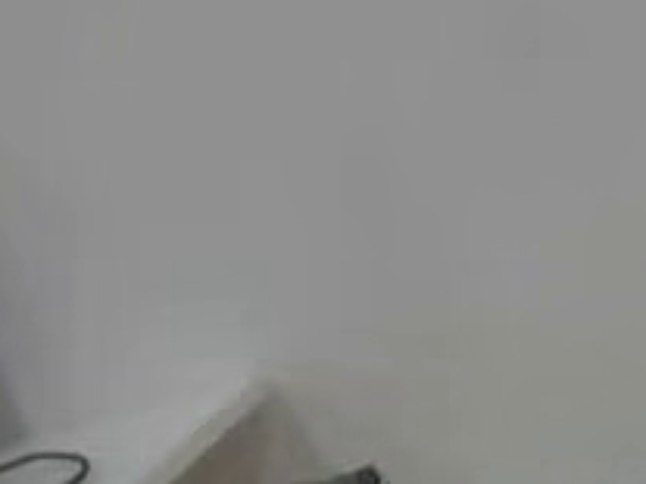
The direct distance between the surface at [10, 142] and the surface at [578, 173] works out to 43cm.
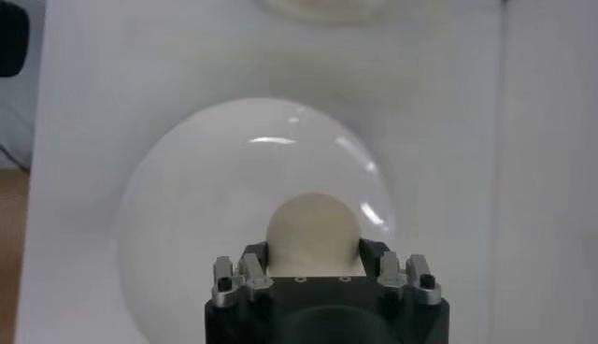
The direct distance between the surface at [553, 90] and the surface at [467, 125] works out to 13cm.
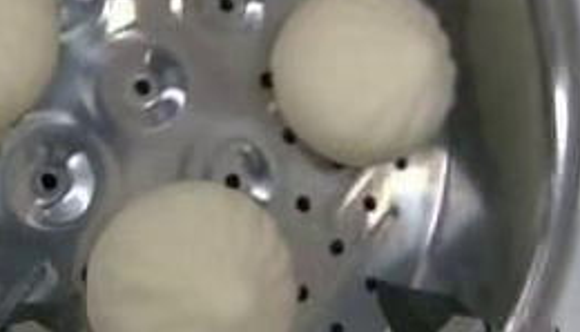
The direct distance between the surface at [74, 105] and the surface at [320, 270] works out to 12cm.
